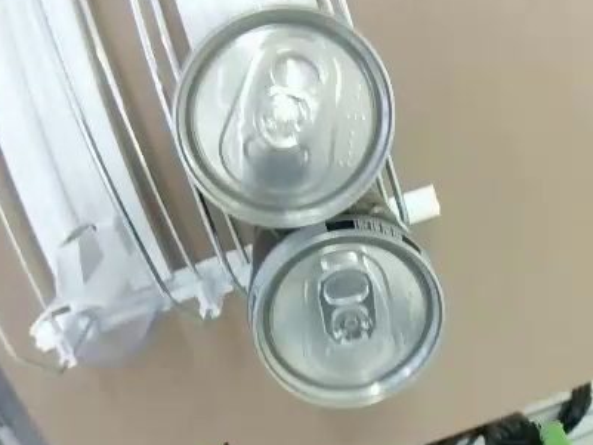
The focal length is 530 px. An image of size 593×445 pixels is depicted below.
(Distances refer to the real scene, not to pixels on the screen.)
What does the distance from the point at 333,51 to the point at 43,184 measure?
207 millimetres

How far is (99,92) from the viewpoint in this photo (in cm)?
26.2

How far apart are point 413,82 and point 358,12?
4.7 centimetres

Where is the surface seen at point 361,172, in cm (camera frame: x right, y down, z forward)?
(1.6, -1.3, 13.6)

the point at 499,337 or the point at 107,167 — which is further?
the point at 499,337

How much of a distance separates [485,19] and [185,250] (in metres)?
0.205

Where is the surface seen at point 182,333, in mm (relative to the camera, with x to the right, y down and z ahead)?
(-68, 63, 305)

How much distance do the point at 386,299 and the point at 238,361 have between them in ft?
0.618

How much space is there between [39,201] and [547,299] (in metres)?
0.310

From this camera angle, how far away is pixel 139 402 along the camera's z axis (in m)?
0.317

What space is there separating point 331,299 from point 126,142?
174 mm

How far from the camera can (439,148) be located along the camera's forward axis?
28.3 centimetres

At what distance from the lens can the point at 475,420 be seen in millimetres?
334

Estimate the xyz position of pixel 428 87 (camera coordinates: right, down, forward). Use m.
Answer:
(0.068, -0.073, 0.274)

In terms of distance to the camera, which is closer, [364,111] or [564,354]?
[364,111]

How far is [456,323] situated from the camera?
313 mm

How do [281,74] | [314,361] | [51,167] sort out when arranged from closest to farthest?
[281,74]
[314,361]
[51,167]

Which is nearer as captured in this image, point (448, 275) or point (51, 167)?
point (51, 167)

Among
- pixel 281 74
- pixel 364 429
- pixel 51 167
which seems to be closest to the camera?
pixel 281 74

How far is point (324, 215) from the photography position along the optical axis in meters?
0.139

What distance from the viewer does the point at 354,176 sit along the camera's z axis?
5.34 inches

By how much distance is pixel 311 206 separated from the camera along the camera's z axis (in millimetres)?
138

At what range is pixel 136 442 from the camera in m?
0.325
